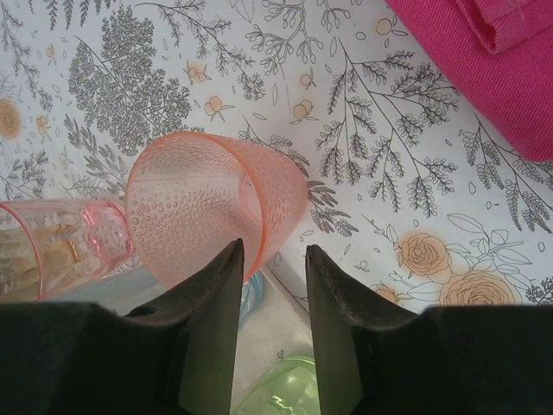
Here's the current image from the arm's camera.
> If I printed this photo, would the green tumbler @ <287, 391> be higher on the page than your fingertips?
no
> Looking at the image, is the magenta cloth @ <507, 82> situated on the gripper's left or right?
right
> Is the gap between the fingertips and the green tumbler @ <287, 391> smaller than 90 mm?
no
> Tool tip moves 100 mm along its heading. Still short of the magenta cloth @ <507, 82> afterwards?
no
